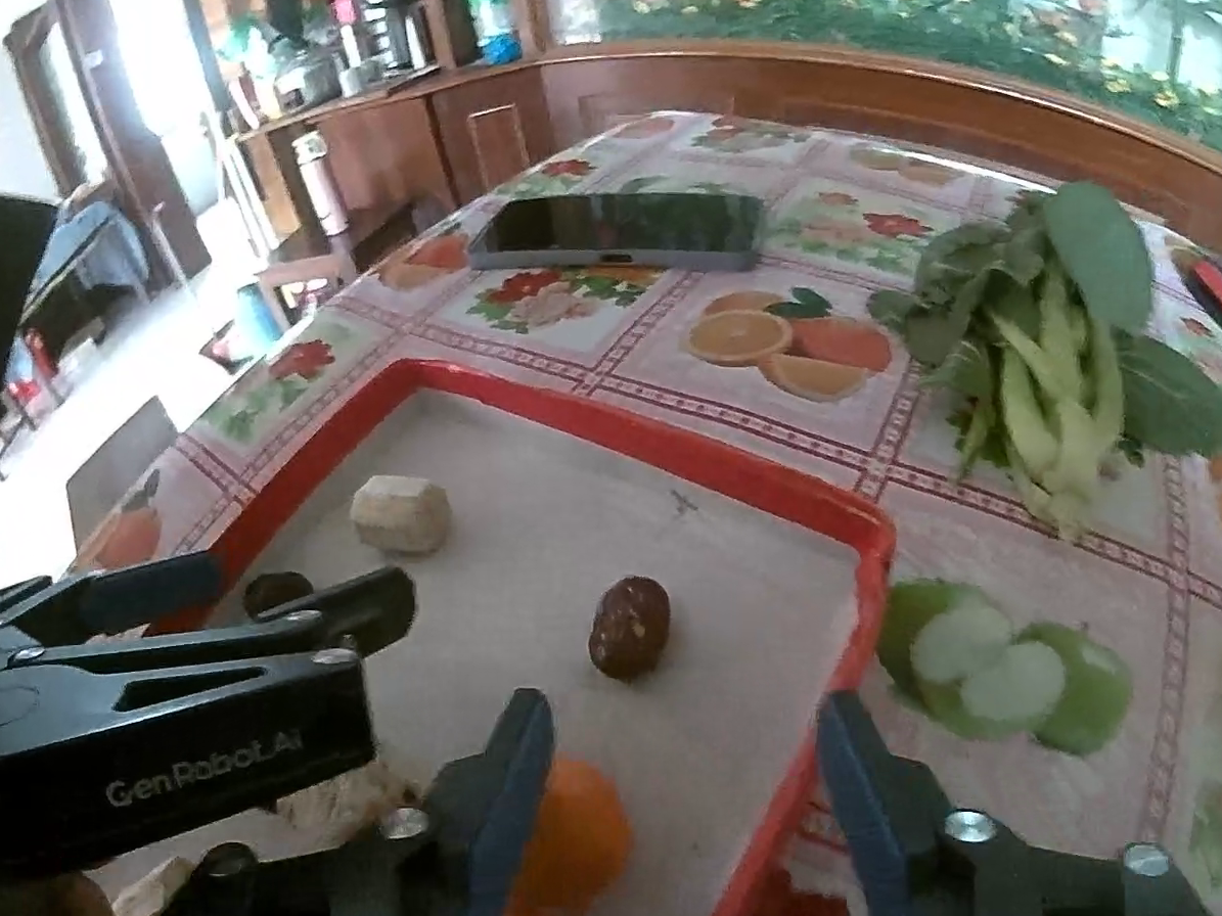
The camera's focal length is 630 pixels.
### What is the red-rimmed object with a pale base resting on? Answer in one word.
Table

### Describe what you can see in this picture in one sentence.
Black gripper parts reach over a red-rimmed tray holding a few food items, on a table with a fruit-and-flower patterned cloth, with a phone and a bunch of leafy greens beside it and a bright, cluttered room behind.

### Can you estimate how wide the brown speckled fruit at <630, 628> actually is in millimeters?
21 millimetres

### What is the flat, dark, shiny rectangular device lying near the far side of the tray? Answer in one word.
Phone

